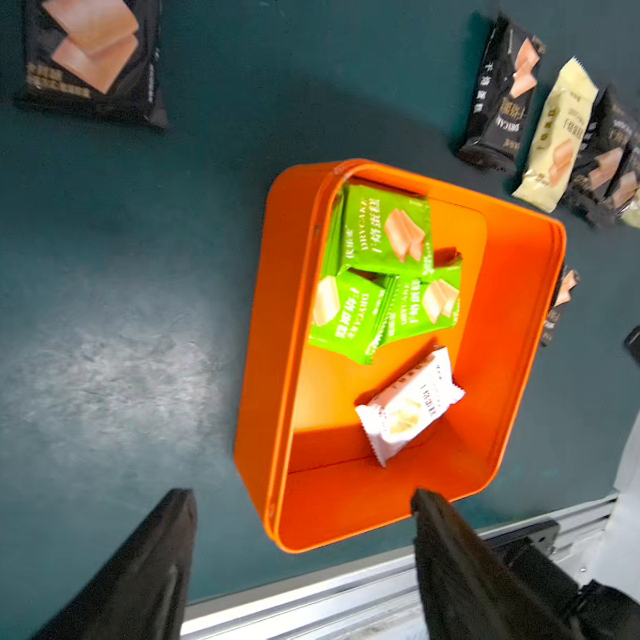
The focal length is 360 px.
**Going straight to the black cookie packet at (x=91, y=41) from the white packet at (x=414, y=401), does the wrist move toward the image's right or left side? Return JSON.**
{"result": "left"}

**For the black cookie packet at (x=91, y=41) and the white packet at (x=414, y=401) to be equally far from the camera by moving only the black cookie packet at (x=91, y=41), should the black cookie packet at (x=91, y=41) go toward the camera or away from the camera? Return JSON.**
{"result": "away from the camera"}

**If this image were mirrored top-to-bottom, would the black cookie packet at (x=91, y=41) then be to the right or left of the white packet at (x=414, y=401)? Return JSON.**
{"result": "left"}

